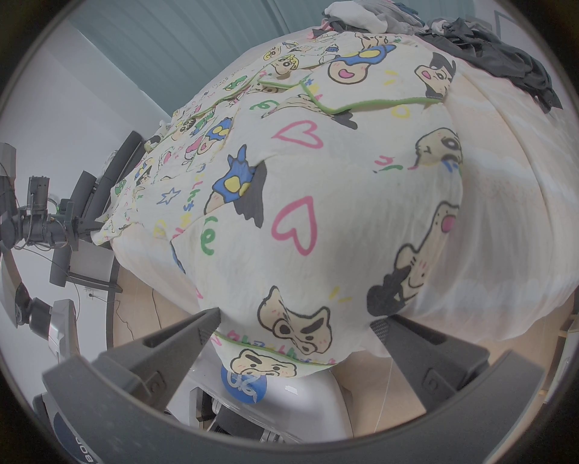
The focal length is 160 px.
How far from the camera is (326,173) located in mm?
63

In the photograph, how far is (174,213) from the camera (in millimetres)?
107

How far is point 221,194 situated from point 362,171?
7.8 cm

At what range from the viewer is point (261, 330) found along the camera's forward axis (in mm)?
76

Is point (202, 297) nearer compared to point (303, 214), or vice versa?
point (303, 214)

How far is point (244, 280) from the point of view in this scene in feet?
0.249

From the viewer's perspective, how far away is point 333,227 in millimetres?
60

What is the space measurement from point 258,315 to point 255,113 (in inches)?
5.15

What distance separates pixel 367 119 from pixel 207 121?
0.619 feet

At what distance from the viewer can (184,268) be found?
0.093 m

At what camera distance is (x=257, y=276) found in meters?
0.073

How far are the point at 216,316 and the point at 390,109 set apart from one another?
0.158m

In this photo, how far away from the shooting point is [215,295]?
0.082 meters

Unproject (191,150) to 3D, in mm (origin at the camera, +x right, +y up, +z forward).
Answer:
(-104, 85, 137)

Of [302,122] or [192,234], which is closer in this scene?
[302,122]

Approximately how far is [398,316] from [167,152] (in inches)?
12.29

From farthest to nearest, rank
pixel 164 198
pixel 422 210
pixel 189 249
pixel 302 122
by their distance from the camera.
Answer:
1. pixel 164 198
2. pixel 189 249
3. pixel 302 122
4. pixel 422 210

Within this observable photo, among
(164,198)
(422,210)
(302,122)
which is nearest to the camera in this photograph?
(422,210)

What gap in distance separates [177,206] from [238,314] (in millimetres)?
95

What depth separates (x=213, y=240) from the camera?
0.084m

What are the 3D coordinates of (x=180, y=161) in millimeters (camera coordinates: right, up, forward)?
(-114, 74, 135)

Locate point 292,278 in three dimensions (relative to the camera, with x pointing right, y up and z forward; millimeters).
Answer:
(2, -20, 66)
